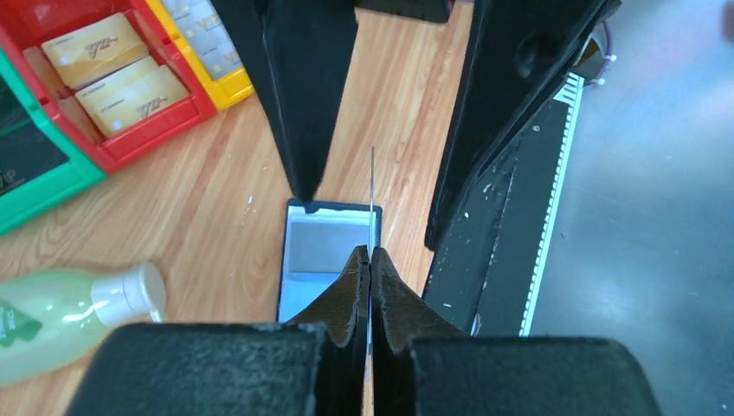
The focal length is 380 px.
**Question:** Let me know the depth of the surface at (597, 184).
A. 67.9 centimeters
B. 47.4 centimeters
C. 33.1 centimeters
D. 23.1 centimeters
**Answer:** B

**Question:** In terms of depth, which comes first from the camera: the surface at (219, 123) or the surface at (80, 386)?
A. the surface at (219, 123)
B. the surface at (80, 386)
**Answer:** B

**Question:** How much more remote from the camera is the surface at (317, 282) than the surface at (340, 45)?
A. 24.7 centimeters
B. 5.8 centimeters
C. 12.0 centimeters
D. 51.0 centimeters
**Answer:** A

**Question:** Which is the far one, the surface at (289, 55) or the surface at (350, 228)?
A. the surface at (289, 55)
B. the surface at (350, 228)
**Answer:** B

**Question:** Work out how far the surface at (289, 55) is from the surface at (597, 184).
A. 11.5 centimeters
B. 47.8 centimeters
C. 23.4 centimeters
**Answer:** B

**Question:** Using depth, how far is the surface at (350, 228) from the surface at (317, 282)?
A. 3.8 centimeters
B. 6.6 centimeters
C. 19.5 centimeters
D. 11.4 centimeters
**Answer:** B

